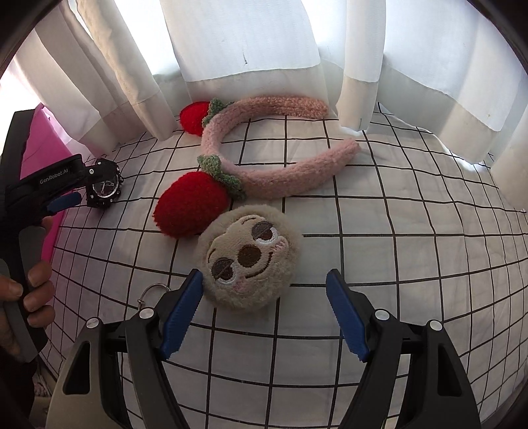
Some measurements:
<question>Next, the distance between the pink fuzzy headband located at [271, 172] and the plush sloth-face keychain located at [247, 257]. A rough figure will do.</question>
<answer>~8 cm.</answer>
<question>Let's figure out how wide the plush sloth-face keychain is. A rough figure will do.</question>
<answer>~6 cm.</answer>
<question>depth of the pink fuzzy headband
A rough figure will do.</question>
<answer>~16 cm.</answer>
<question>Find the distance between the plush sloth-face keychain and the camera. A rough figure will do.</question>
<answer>~12 cm.</answer>
